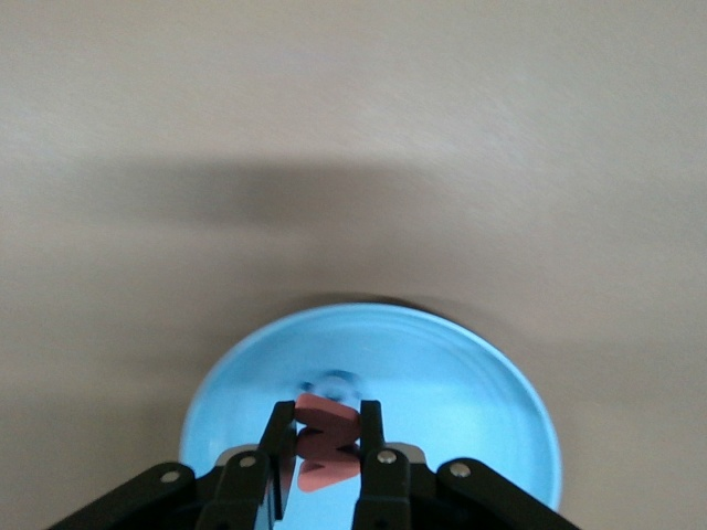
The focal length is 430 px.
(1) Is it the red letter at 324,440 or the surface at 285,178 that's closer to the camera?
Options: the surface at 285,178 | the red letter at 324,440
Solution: the red letter at 324,440
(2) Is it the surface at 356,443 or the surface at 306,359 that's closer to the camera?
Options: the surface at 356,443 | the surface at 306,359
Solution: the surface at 356,443
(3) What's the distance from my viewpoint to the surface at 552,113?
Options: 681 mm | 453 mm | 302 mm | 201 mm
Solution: 201 mm
